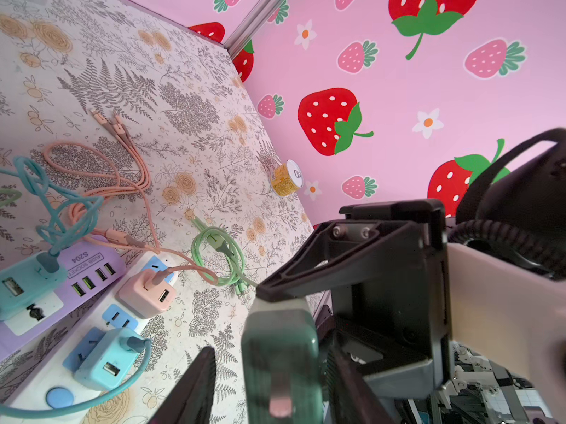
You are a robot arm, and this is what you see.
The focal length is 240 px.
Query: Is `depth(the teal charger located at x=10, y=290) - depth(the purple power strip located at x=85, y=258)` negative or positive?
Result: negative
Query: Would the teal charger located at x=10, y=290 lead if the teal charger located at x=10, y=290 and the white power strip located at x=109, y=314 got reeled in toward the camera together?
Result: yes
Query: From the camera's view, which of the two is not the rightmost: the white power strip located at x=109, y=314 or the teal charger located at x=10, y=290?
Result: the teal charger
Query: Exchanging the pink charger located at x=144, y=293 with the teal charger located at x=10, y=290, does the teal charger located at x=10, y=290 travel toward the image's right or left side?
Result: right
